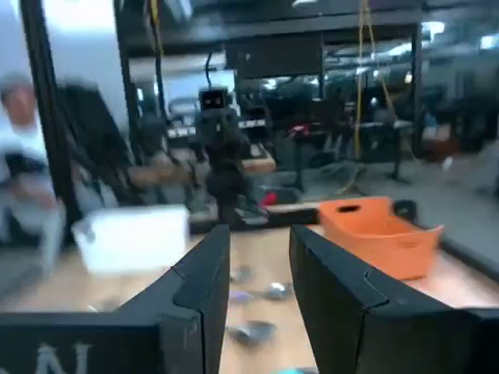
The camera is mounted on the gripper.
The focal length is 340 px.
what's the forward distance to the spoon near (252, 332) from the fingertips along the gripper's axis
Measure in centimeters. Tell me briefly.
21.1 cm from the fingertips.

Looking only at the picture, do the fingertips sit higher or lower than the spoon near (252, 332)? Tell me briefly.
In the picture, the fingertips appear higher than the spoon near (252, 332).

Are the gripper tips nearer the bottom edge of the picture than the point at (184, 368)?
No.

